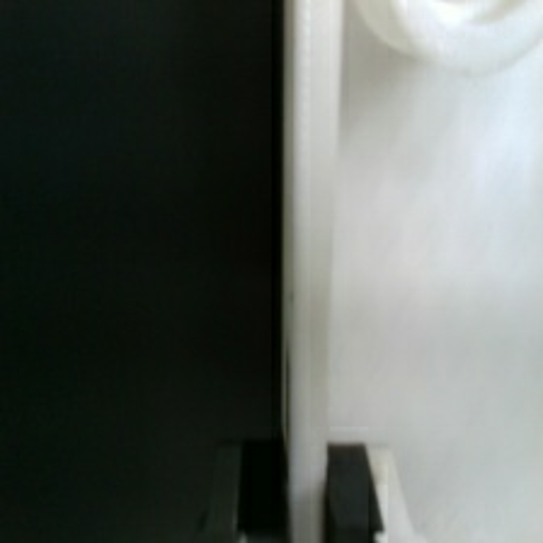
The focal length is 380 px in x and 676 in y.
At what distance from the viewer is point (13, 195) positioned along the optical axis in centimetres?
10.4

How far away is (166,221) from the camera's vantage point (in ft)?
0.349
